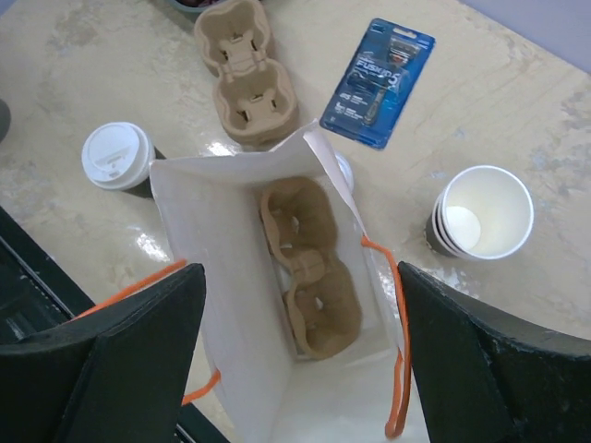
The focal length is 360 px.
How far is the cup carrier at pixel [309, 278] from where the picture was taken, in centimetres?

It's about 42.5 cm away.

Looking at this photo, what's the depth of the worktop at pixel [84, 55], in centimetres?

That's 61.2 cm.

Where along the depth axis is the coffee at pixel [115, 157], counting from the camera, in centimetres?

I'd estimate 43.1 cm.

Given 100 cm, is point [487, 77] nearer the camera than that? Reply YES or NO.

YES

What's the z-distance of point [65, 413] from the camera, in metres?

Point [65, 413] sits about 0.063 m away.

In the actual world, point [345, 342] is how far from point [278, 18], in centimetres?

Just about 50.5 cm.

